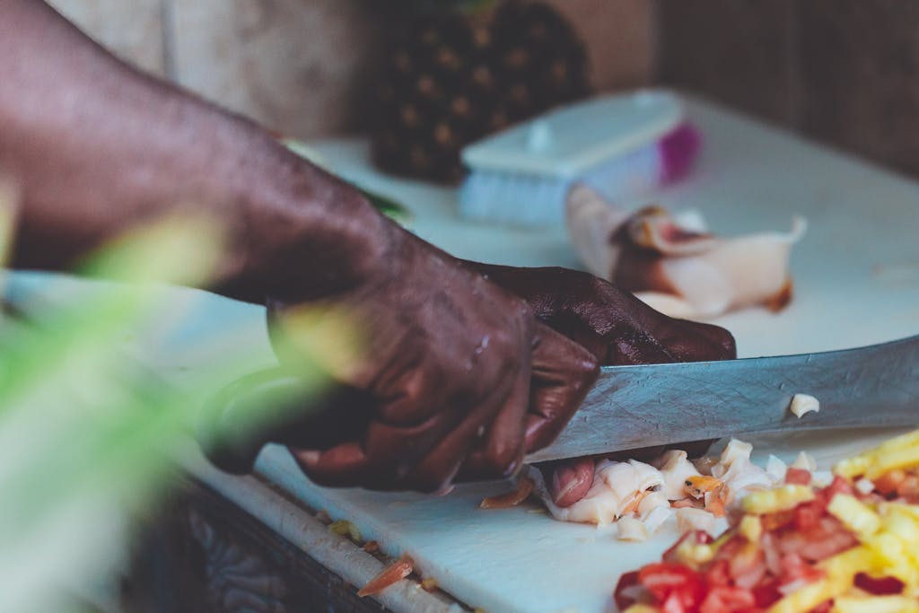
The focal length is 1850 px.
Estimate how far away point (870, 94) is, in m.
1.328
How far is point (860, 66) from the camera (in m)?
1.331
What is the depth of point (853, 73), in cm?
133.9
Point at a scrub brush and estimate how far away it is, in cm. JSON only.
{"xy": [577, 156], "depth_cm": 116.1}
